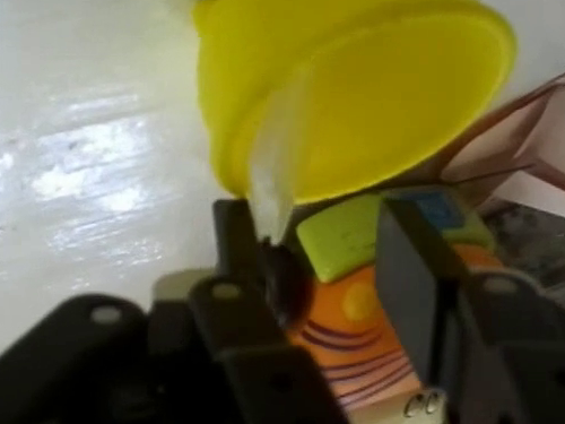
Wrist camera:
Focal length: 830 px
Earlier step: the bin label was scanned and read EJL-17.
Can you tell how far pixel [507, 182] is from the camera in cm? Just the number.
28.9
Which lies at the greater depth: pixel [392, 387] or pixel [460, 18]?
pixel [392, 387]
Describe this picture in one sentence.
Dark gripper fingers reach over a glossy white surface toward a yellow cup-like container, a pale thin item, a lime-green object and an orange patterned object.
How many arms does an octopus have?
An octopus has eight arms.
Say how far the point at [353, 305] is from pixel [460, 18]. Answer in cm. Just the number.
13.7
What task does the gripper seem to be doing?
It seems to be handling small items next to or into a yellow container, though the exact goal isn't clear.
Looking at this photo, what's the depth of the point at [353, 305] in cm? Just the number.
25.7
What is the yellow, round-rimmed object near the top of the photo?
A yellow cup or bowl
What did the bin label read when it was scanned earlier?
EJL-17
